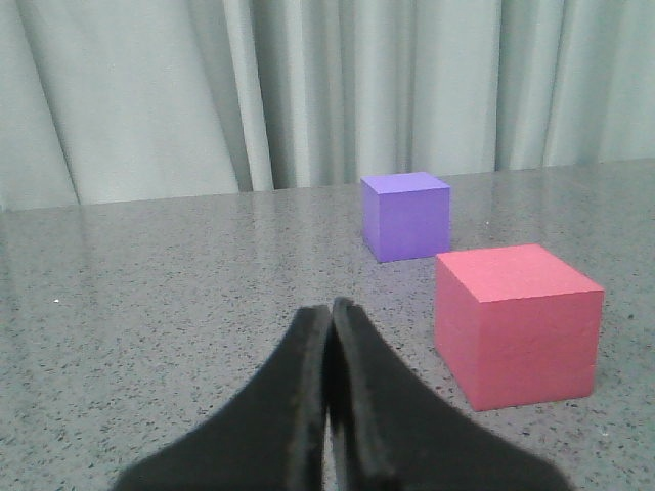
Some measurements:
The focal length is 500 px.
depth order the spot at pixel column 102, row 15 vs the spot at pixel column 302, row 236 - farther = spot at pixel column 102, row 15
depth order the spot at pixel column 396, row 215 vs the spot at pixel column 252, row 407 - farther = spot at pixel column 396, row 215
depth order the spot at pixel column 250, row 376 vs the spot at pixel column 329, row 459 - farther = spot at pixel column 250, row 376
